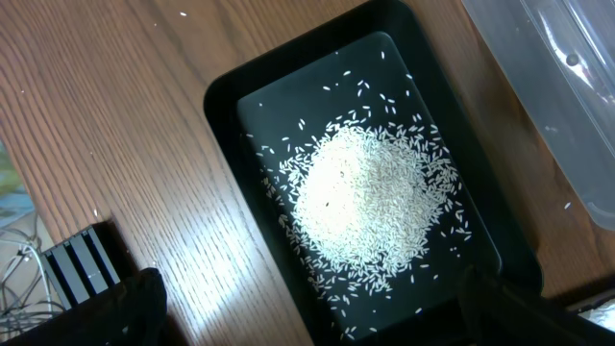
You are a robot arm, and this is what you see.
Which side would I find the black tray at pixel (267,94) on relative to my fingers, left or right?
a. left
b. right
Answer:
a
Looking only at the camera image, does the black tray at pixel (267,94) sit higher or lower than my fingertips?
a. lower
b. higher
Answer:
b
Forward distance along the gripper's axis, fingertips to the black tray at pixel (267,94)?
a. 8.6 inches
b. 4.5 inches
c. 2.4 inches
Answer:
a
